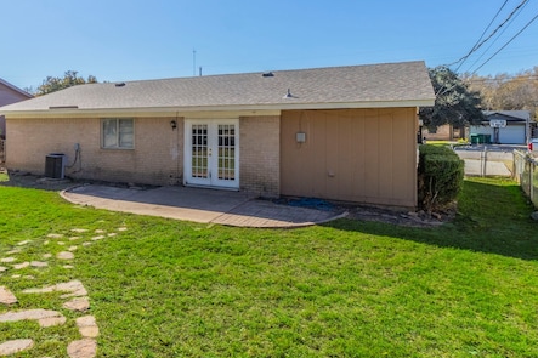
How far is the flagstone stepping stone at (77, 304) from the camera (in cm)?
352.8
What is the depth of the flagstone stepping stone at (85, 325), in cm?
314.3
